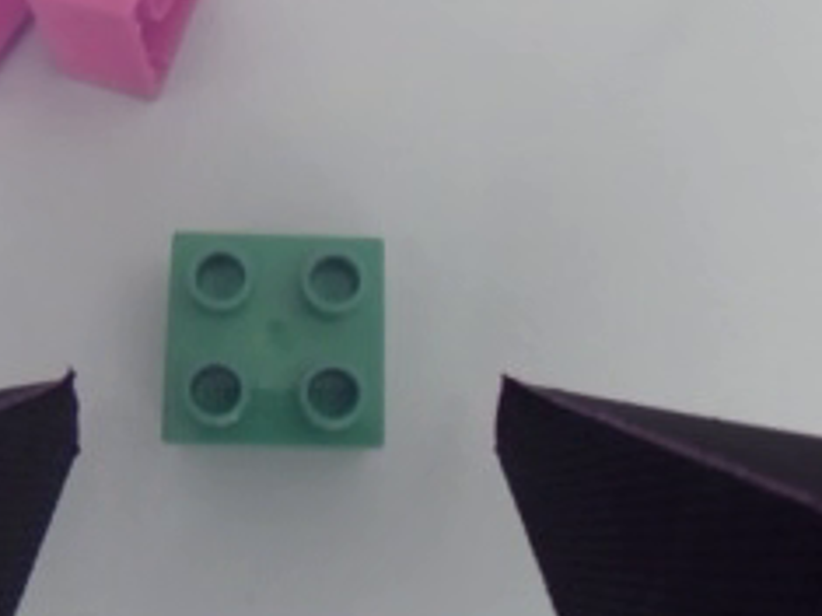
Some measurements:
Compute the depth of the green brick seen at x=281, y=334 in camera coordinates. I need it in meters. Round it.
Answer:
Roughly 0.11m.
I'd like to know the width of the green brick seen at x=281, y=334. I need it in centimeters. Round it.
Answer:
Roughly 3cm.
